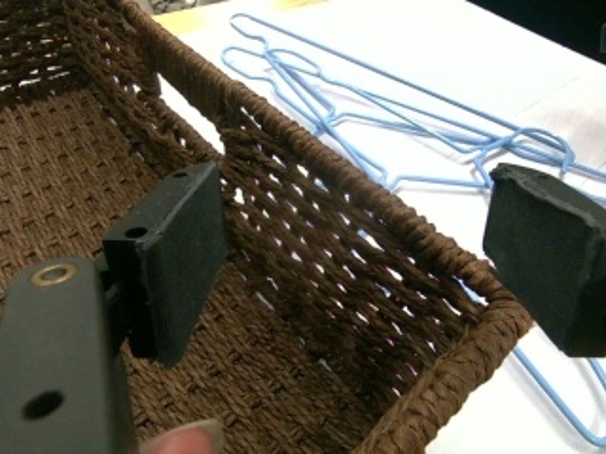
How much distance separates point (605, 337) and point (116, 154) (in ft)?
1.018

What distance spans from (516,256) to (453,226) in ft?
0.678

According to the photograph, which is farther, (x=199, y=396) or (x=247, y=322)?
(x=247, y=322)

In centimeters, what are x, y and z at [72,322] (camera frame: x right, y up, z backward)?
(-3.5, -1.4, -6.4)

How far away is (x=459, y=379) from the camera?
9.4cm

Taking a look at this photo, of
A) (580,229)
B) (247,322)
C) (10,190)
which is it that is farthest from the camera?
(10,190)

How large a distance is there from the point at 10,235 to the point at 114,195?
0.061 meters

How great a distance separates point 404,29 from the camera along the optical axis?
0.512 meters

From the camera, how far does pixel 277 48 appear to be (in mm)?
441

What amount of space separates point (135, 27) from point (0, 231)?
14.4 centimetres

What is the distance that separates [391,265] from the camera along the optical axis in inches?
5.73

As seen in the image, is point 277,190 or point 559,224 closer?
point 559,224

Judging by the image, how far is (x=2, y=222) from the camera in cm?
25.9

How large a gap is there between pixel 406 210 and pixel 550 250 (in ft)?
0.175

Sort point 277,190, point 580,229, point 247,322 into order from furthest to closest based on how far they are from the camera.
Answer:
point 247,322 → point 277,190 → point 580,229

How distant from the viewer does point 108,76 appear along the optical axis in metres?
0.292

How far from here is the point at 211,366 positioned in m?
0.210

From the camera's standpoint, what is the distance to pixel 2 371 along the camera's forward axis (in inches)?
2.21

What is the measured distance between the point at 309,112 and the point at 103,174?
0.177m

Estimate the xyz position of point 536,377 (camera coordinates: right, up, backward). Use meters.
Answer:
(0.130, -0.084, -0.219)

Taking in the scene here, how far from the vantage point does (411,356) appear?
15.4 centimetres

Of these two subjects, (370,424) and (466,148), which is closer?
(370,424)

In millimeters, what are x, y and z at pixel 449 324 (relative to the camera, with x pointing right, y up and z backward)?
(48, -32, -130)
